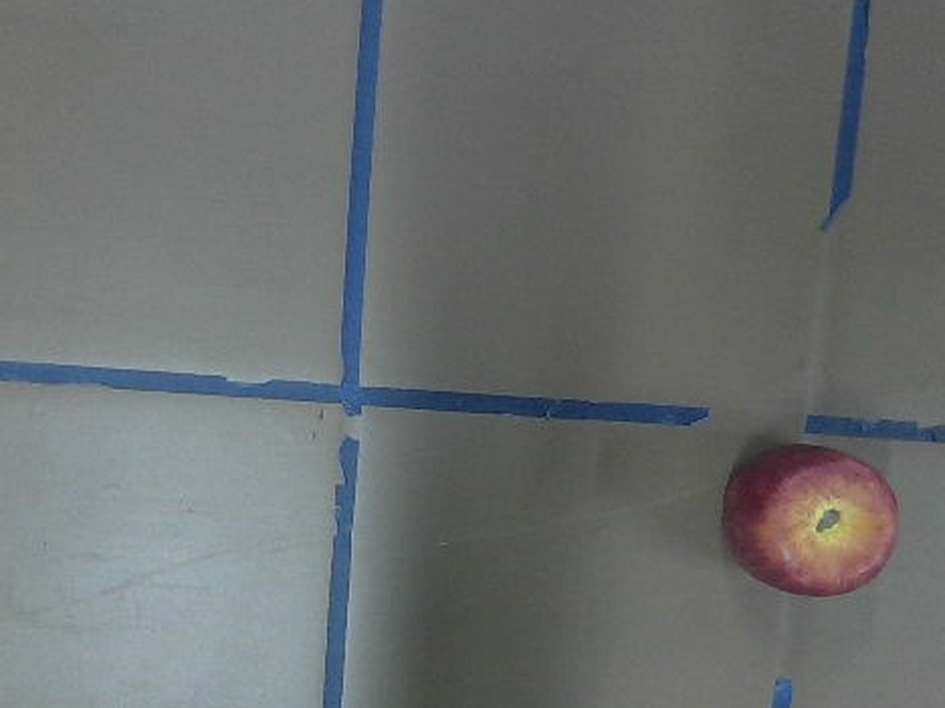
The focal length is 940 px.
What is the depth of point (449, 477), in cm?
48.3
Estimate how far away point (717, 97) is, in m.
0.468
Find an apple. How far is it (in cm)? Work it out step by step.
Location: (808, 513)
Endpoints: (810, 446), (810, 594)
Span in pixels = 594 − 446 = 148 px
True span ≈ 6.9 cm
Distance = focal length × true span / span in pixels = 940 × 6.9 / 148 = 43.8 cm
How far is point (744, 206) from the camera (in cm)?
47.4
